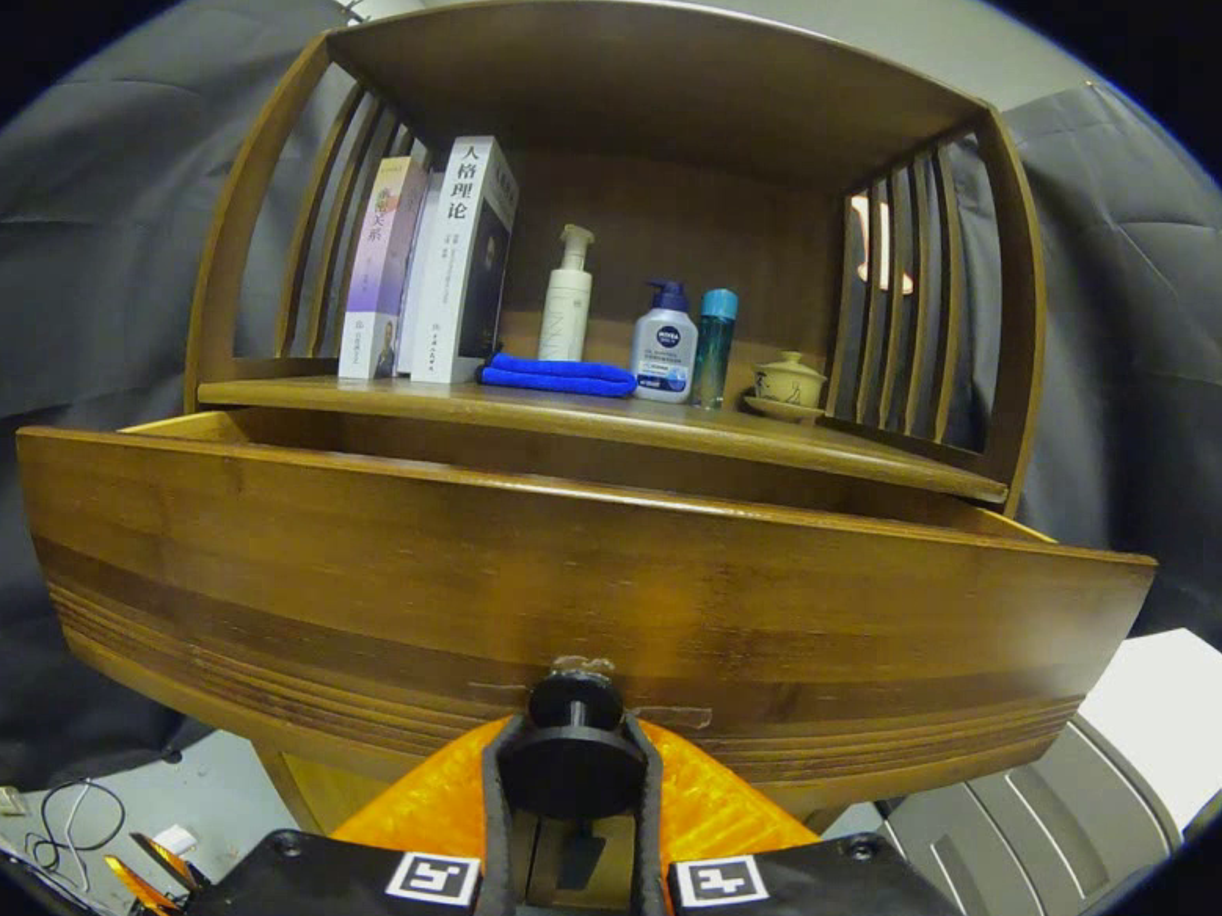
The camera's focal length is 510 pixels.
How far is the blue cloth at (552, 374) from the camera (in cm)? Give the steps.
Actual size: about 13.0 cm
Edges: (484, 367), (635, 383)
Apparent size = sqrt((635 - 484)^2 + (383 - 367)^2) = 152 px
Distance from the camera = focal length * actual size / apparent size = 510 * 13.0 / 152 = 43.6 cm
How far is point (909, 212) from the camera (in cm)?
34.7
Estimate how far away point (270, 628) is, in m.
0.143
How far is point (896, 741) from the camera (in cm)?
15.3
